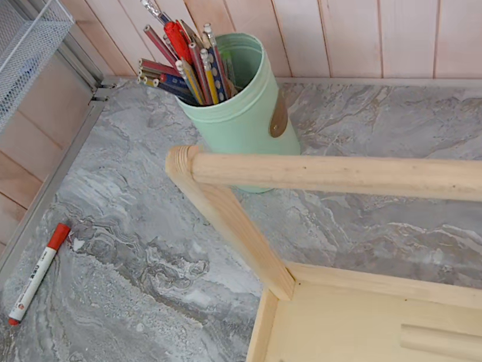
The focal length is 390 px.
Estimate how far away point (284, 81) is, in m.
0.62
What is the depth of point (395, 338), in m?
0.40
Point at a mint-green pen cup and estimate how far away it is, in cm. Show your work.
Location: (248, 126)
Opposite edges: (191, 120), (278, 88)
Size in the image = √((278 − 191)² + (120 − 88)²) = 93 px
Physical size ≈ 9.9 cm
Depth = focal length × physical size ÷ size in the image = 390 × 9.9 ÷ 93 = 41.5 cm
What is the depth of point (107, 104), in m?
0.72
